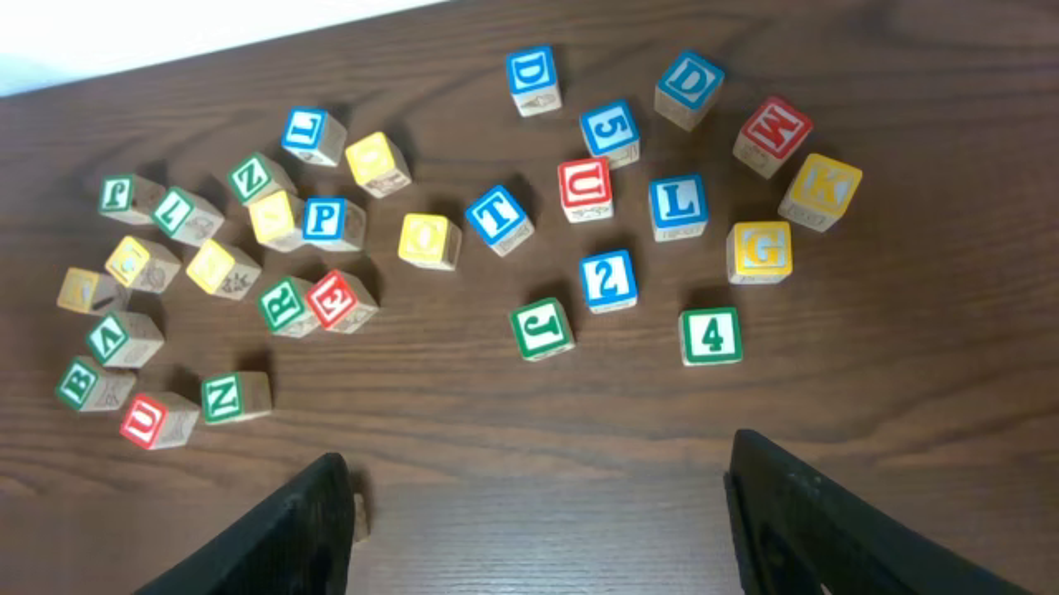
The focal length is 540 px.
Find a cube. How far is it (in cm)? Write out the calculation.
Pixel: (692, 80)
Endpoints: (665, 74), (712, 106)
Apparent size = sqrt((712 - 665)**2 + (106 - 74)**2) = 57 px
True size ~ 3.5 cm
Depth = focal length * true size / apparent size = 540 * 3.5 / 57 = 33.2 cm
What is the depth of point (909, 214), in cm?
31.9
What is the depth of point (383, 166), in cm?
36.2
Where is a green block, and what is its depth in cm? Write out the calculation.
Pixel: (712, 339)
Endpoints: (681, 339), (740, 334)
Apparent size = sqrt((740 - 681)**2 + (339 - 334)**2) = 59 px
True size ~ 3.2 cm
Depth = focal length * true size / apparent size = 540 * 3.2 / 59 = 29.3 cm
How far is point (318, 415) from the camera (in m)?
0.372
